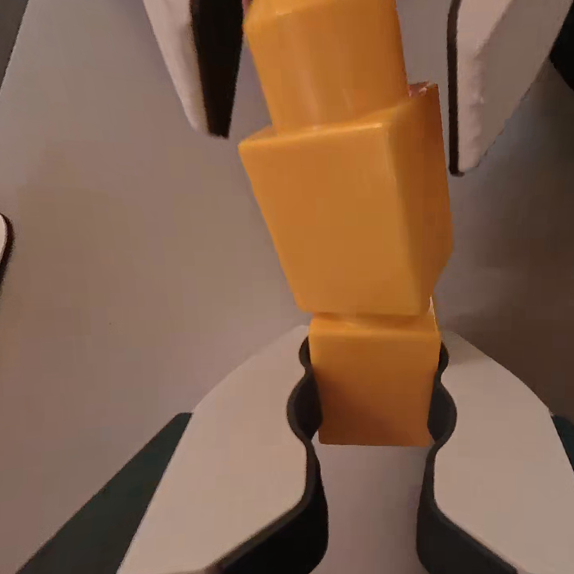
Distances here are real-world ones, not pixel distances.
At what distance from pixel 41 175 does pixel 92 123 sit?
49 mm

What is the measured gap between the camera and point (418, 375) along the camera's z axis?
0.330 ft

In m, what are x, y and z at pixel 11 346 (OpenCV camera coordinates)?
(-0.161, 0.042, 0.303)

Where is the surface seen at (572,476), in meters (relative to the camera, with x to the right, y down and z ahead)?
(0.051, 0.034, 0.064)

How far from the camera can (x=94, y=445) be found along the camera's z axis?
0.25 metres

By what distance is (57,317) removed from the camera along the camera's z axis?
29.6 centimetres

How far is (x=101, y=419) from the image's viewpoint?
0.824 feet

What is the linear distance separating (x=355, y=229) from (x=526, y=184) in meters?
0.15

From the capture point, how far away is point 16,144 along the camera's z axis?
38.0 cm

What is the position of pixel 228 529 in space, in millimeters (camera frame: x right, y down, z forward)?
(-9, 38, 65)

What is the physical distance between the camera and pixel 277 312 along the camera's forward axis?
0.23 metres

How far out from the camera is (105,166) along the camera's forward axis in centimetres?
32.9

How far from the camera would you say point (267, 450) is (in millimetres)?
81

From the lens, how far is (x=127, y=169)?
1.047 ft
